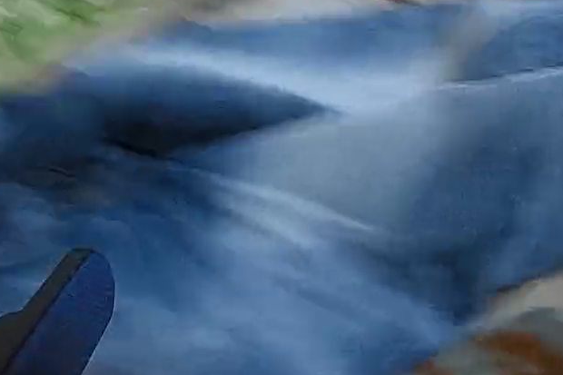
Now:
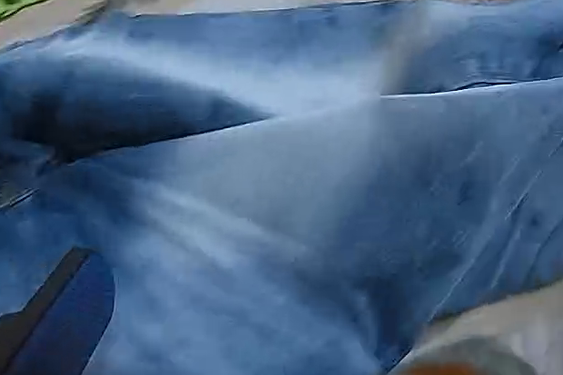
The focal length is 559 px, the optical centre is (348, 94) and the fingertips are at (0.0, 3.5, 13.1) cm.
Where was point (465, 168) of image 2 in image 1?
[521, 150]
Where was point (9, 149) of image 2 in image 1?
[93, 154]
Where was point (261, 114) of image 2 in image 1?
[331, 110]
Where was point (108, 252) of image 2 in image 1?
[193, 244]
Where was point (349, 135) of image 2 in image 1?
[413, 125]
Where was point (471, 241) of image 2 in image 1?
[530, 218]
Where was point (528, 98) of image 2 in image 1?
out of view
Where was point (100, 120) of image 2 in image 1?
[180, 123]
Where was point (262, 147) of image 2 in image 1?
[334, 140]
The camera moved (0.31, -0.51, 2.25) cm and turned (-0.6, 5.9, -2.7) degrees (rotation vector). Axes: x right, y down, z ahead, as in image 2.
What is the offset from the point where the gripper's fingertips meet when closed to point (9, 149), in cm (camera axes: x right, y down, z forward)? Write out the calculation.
Match in image 1: (93, 154)
Lens distortion: too large to triangulate
Depth by eye ≈ 24.5 cm
Right of the camera ≈ -17.2 cm
Down from the camera ≈ 2.8 cm
From the fingertips = (right, down, depth) - fingertips = (-17.2, 2.8, 24.5) - (0.0, 3.5, 13.1) = (-17.2, -0.7, 11.4) cm
If I closed now, would that point be between the fingertips? no
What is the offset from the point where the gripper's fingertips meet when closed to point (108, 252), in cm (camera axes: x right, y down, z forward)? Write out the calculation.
Match in image 1: (193, 244)
Lens distortion: too large to triangulate
Depth by eye ≈ 23.5 cm
Right of the camera ≈ -11.2 cm
Down from the camera ≈ 7.4 cm
From the fingertips = (right, down, depth) - fingertips = (-11.2, 7.4, 23.5) - (0.0, 3.5, 13.1) = (-11.2, 3.9, 10.4) cm
If I closed now, would that point be between the fingertips? no
